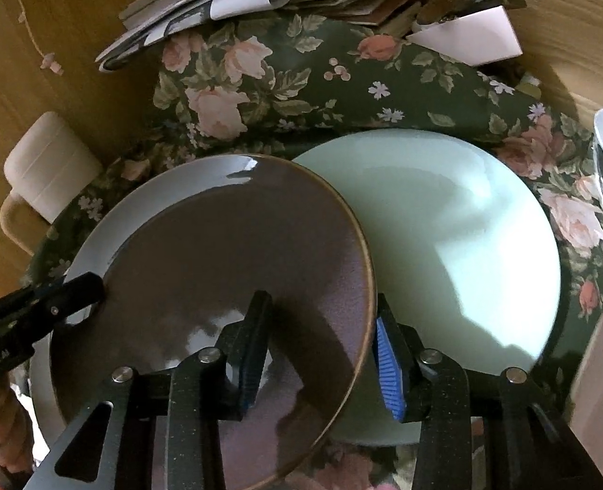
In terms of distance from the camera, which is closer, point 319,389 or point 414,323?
point 319,389

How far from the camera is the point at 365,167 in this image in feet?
0.612

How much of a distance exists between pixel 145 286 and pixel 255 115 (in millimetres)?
137

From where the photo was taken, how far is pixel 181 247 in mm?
173

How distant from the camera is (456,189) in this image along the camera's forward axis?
16.0 centimetres

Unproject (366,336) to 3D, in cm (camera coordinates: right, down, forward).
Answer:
(2.2, 3.2, 9.8)

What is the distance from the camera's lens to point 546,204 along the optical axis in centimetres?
13.5

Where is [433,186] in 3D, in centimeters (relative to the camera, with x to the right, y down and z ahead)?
(8.2, -3.6, 16.8)

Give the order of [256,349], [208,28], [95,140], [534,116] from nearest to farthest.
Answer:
[256,349], [534,116], [208,28], [95,140]

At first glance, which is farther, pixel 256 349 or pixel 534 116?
pixel 534 116

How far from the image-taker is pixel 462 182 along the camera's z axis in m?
0.158

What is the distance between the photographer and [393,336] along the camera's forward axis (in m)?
0.088

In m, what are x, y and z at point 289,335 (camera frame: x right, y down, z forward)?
(-0.005, 0.036, 0.114)

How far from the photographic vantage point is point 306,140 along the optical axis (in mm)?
213

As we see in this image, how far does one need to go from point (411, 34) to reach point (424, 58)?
0.053 metres

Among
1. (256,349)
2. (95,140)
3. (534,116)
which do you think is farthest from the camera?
(95,140)

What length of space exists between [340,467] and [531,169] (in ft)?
0.716

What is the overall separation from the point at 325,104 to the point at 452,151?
0.281 feet

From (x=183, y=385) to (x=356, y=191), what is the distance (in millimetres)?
154

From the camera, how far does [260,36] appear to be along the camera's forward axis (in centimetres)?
14.5

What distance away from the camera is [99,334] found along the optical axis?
0.151 m

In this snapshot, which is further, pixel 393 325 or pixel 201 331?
pixel 201 331

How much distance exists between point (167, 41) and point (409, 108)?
0.185m
